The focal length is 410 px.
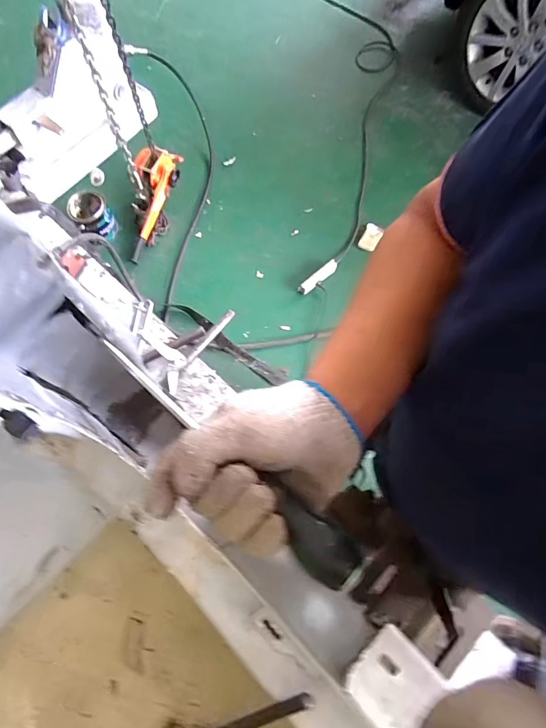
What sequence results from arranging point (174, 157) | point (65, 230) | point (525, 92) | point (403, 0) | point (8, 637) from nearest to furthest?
point (525, 92) → point (8, 637) → point (65, 230) → point (174, 157) → point (403, 0)

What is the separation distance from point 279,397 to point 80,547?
1.343 feet

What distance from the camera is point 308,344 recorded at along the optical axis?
5.072 ft

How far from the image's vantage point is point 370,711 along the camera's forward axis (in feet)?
1.26

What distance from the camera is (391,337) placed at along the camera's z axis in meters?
0.32

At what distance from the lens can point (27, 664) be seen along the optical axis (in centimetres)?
46.5

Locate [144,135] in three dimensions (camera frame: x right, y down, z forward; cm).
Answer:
(-50.8, -89.0, 159.4)

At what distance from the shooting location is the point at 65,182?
1437mm

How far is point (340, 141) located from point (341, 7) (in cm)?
87.6

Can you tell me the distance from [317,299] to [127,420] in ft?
4.21

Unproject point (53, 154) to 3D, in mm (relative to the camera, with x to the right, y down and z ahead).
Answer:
(-747, -708, 1359)

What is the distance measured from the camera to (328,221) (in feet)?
5.87

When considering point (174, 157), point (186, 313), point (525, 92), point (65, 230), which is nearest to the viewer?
point (525, 92)

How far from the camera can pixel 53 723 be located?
1.489 feet

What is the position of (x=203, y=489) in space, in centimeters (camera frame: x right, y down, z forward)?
(-4.5, 8.1, 25.7)

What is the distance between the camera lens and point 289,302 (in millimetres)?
1618

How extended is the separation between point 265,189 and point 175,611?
5.705ft

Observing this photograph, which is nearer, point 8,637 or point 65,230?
point 8,637

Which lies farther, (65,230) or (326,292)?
(326,292)

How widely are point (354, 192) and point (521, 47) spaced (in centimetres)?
76.6

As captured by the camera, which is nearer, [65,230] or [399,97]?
[65,230]

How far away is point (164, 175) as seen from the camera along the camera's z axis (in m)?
1.68

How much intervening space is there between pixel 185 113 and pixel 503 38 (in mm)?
1299
